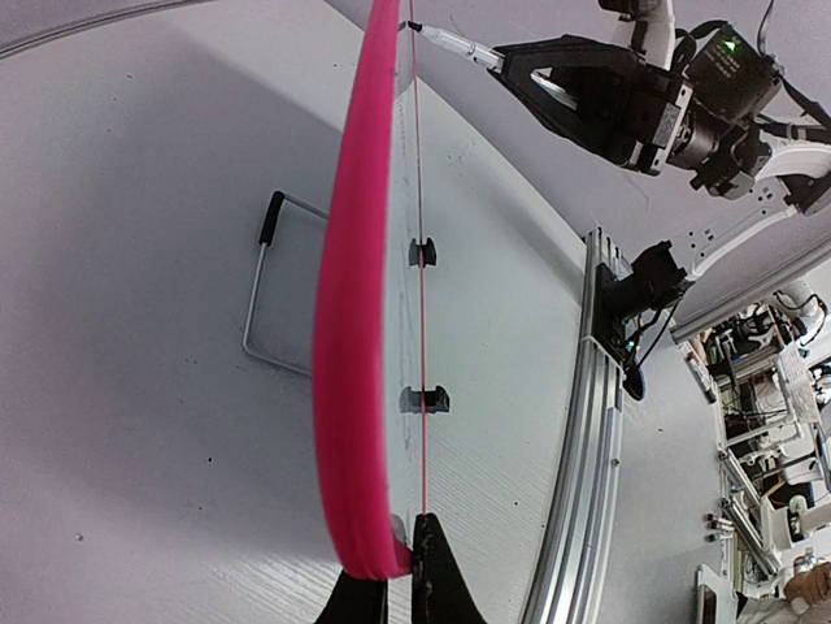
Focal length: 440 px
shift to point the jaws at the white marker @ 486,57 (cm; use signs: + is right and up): (4.0, 11.4)
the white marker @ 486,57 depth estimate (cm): 19.5
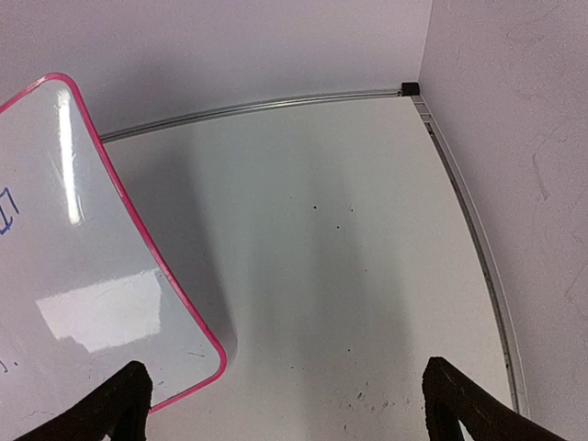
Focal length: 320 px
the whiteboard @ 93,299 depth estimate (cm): 21.8
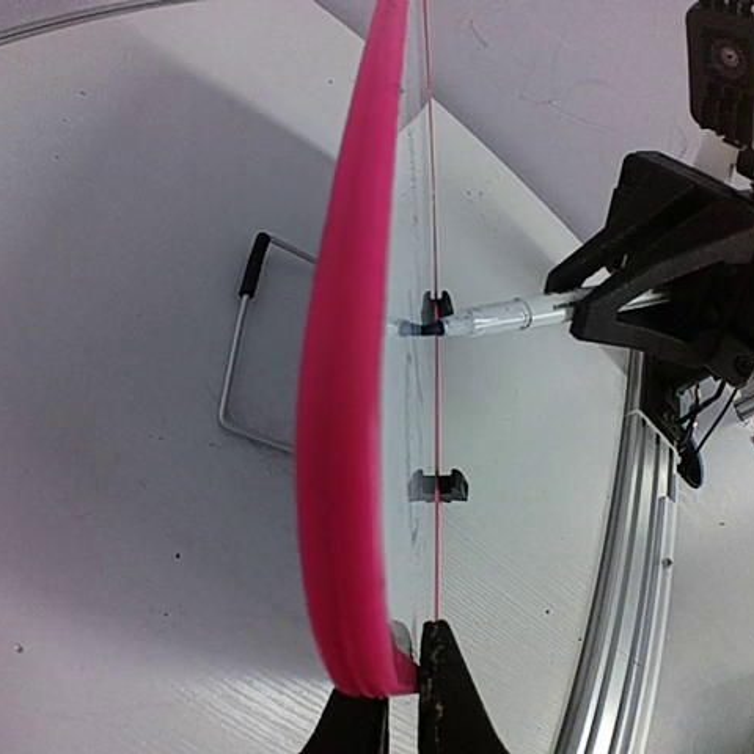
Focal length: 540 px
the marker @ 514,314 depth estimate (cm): 15.0
